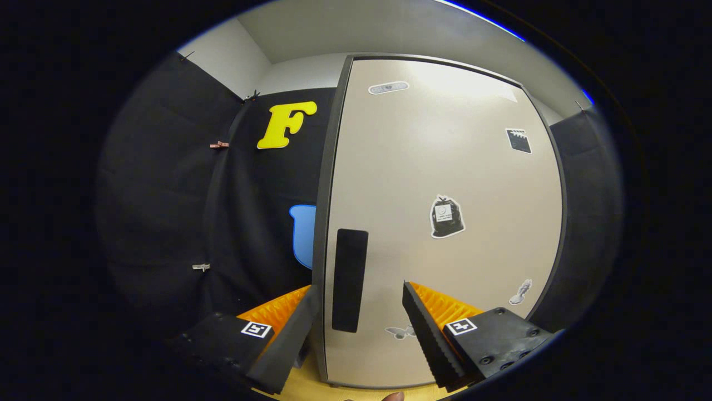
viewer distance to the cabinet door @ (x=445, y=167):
19.2 cm
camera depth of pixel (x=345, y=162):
21.7 cm
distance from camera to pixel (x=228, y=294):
55.3 cm
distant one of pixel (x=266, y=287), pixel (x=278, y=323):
Pixel (x=266, y=287)
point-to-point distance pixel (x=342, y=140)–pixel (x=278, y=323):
23.1 cm
